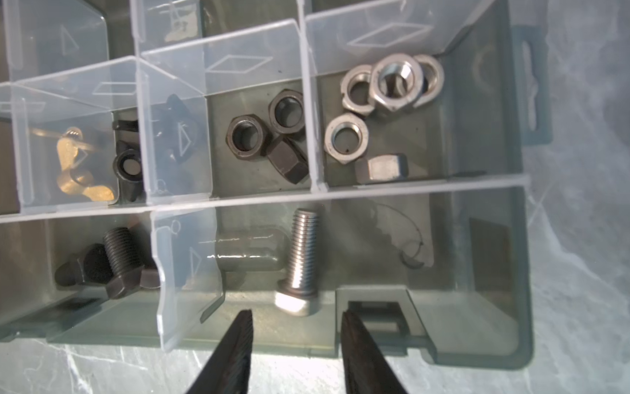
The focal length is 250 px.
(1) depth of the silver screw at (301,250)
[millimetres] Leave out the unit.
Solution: 142
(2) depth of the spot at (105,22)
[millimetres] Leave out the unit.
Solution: 155
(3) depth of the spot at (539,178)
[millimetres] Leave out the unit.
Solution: 139
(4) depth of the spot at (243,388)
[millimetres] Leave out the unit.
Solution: 82
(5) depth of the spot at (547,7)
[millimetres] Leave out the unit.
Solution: 132
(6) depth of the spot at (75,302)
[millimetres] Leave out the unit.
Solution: 155
